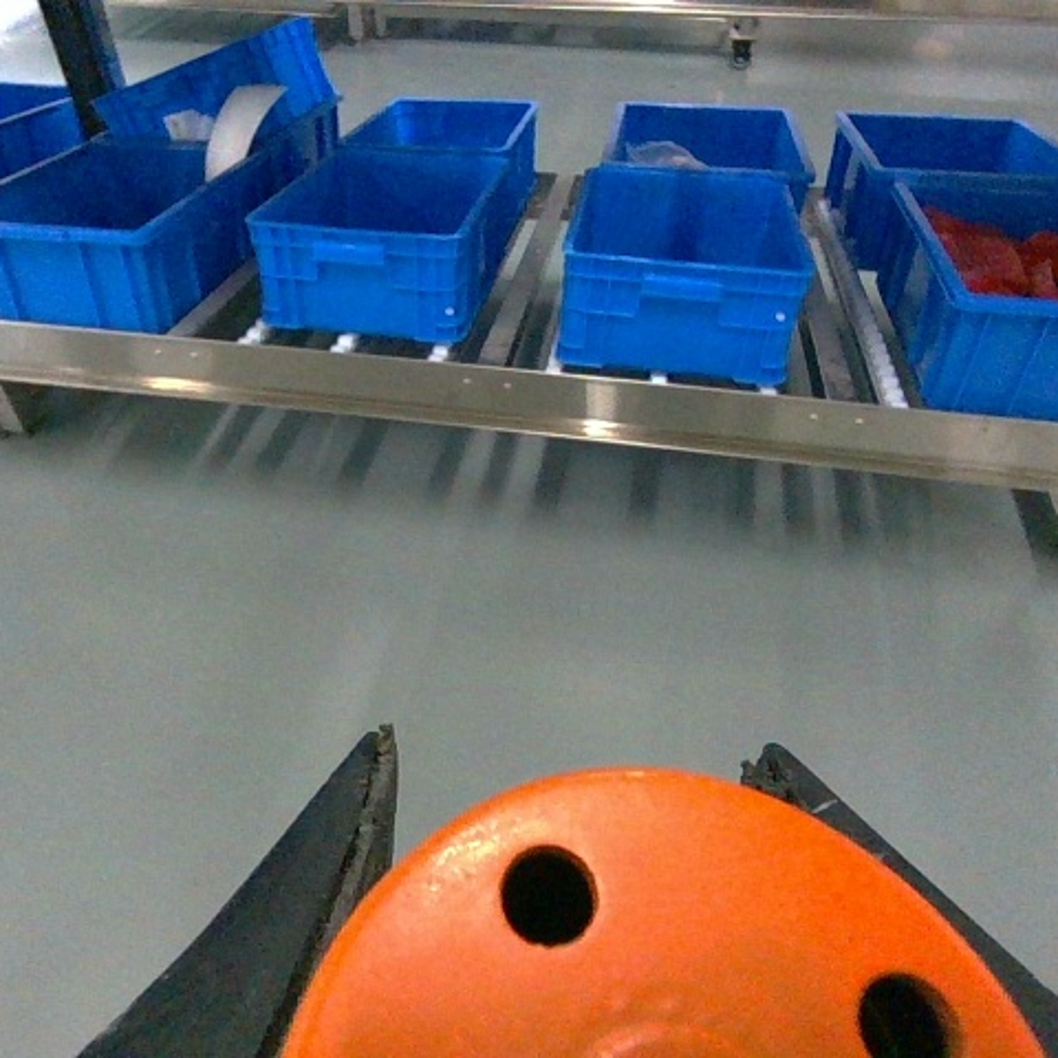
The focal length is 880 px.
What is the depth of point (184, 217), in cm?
132.5
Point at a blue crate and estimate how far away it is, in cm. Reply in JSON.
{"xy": [682, 307], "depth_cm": 117.5}
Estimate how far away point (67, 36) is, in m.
1.764
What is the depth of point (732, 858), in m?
0.073
